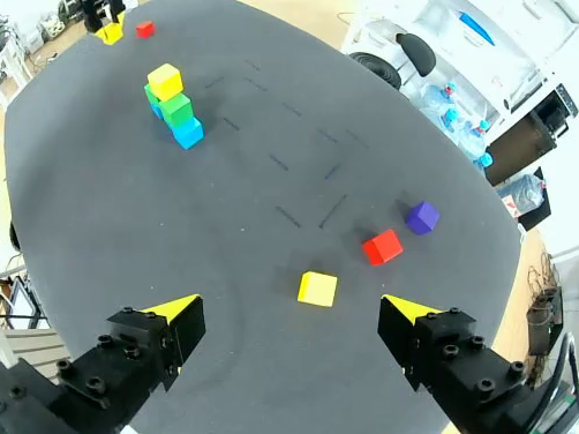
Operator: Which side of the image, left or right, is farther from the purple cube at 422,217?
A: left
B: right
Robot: A
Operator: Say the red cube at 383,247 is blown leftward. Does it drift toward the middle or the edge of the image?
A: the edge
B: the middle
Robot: B
